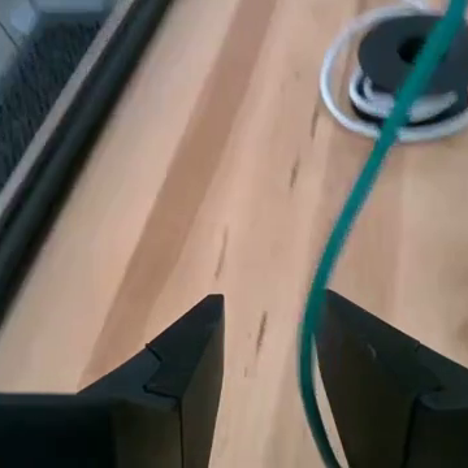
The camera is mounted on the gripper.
From the wrist cam's viewpoint, getting the tool on the black flat-flanged plastic spool at pixel (395, 38) means going up.
The lateral correction needed for the black flat-flanged plastic spool at pixel (395, 38) is to the right.
Along the gripper's pointing direction, the black flat-flanged plastic spool at pixel (395, 38) lies ahead of the fingertips by 158 millimetres.
